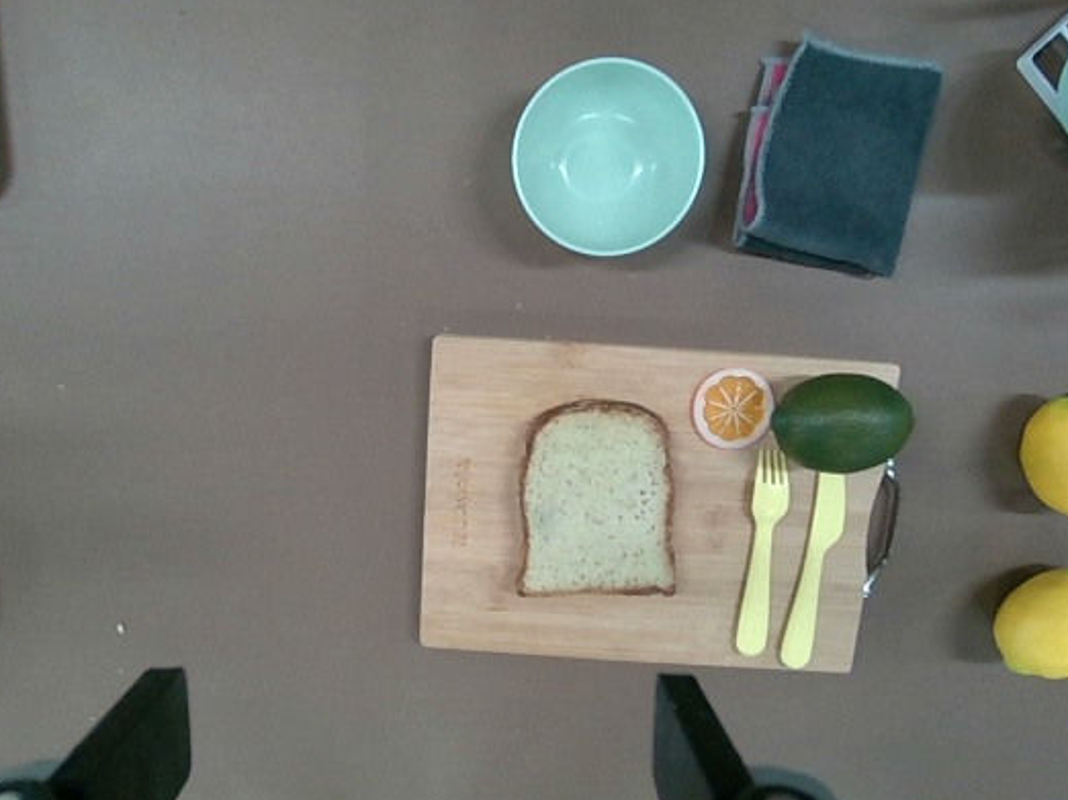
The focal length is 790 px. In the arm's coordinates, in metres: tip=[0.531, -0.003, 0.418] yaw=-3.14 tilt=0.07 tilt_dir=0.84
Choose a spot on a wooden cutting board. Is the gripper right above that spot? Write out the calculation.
Wooden cutting board: pixel (492, 385)
Going straight down, the gripper lands at: (487, 393)
Error right in the image ~ 0.003 m
Error up in the image ~ 0.006 m
Image right, in the arm's axes = (cos(yaw), sin(yaw)) = (cos(-3.14), sin(-3.14)) = (-1.000, -0.002)
Image up, in the arm's axes = (-sin(yaw), cos(yaw)) = (0.002, -1.000)
Move = error right * image right + error up * image up = 0.003 * (-1.000, -0.002) + 0.006 * (0.002, -1.000) = (-0.003, -0.006) m
New position = tip + move = (0.531, -0.003) + (-0.003, -0.006) = (0.528, -0.009) m
Length of the move = sqrt((-0.003)**2 + (-0.006)**2) = 0.007 m
Lined up (within 0.02 m)? 0.007 < 0.02, so yes
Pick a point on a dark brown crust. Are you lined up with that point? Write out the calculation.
Dark brown crust: pixel (606, 406)
Going straight down, the gripper lands at: (487, 393)
Error right in the image ~ 0.083 m
Error up in the image ~ -0.006 m
Image right, in the arm's axes = (cos(yaw), sin(yaw)) = (cos(-3.14), sin(-3.14)) = (-1.000, -0.002)
Image up, in the arm's axes = (-sin(yaw), cos(yaw)) = (0.002, -1.000)
Move = error right * image right + error up * image up = 0.083 * (-1.000, -0.002) + (-0.006) * (0.002, -1.000) = (-0.083, 0.006) m
New position = tip + move = (0.531, -0.003) + (-0.083, 0.006) = (0.448, 0.003) m
Length of the move = sqrt((-0.083)**2 + 0.006**2) = 0.083 m
Lined up (within 0.02 m)? 0.083 >= 0.02, so no
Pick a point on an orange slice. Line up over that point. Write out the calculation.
Orange slice: pixel (733, 400)
Going straight down, the gripper lands at: (487, 393)
Error right in the image ~ 0.173 m
Error up in the image ~ -0.004 m
Image right, in the arm's axes = (cos(yaw), sin(yaw)) = (cos(-3.14), sin(-3.14)) = (-1.000, -0.002)
Image up, in the arm's axes = (-sin(yaw), cos(yaw)) = (0.002, -1.000)
Move = error right * image right + error up * image up = 0.173 * (-1.000, -0.002) + (-0.004) * (0.002, -1.000) = (-0.173, 0.004) m
New position = tip + move = (0.531, -0.003) + (-0.173, 0.004) = (0.358, 0.001) m
Length of the move = sqrt((-0.173)**2 + 0.004**2) = 0.173 m
Lined up before moving (within 0.02 m)? 0.173 >= 0.02, so no
